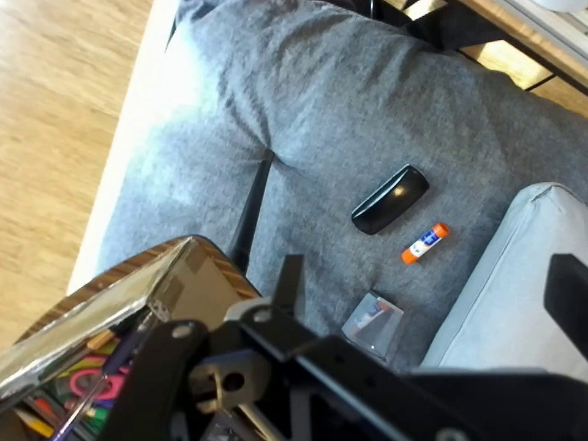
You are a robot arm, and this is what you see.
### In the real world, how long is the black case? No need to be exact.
6 in.

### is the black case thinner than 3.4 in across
Yes.

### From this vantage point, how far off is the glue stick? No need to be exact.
33 in.

